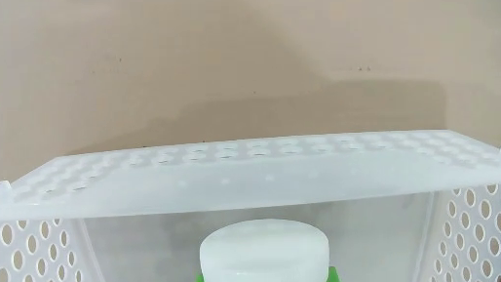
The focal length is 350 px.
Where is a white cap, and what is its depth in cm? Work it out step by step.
Pixel: (268, 262)
Endpoints: (201, 263), (328, 263)
Apparent size = 328 - 201 = 127 px
Actual size: about 4.8 cm
Distance from the camera = focal length * actual size / apparent size = 350 * 4.8 / 127 = 13.2 cm
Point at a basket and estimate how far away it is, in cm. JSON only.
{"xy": [73, 260], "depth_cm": 16.2}
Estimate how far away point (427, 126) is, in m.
0.153
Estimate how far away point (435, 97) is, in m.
0.147
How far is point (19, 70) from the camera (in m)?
0.132
